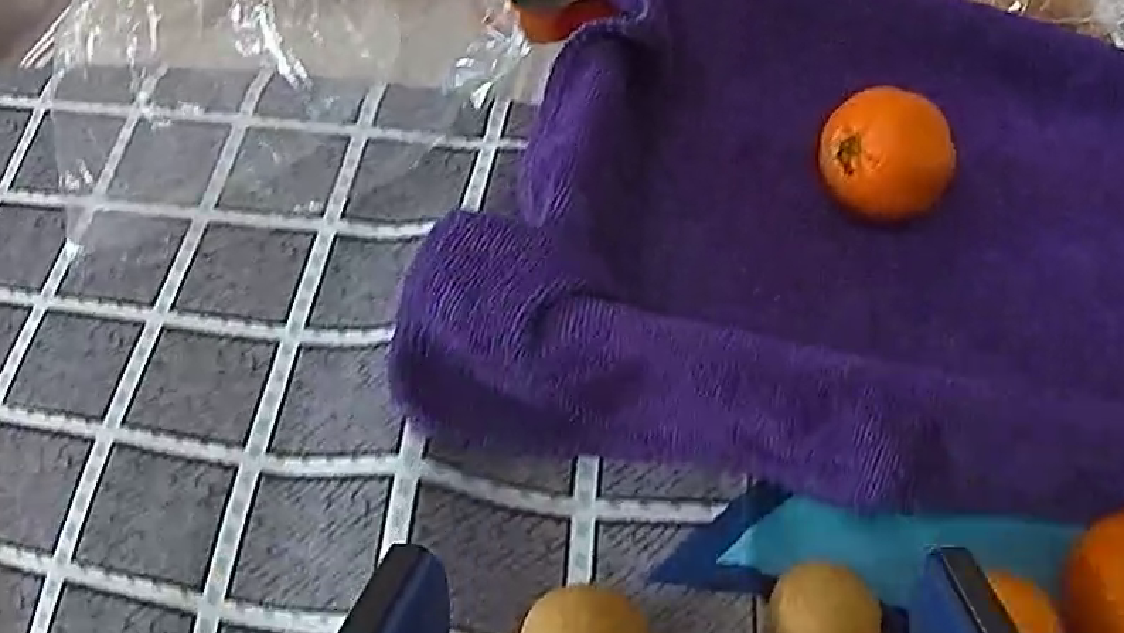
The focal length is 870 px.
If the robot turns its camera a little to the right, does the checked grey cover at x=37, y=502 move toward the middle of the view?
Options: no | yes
no
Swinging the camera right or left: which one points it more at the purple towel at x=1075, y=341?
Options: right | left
right
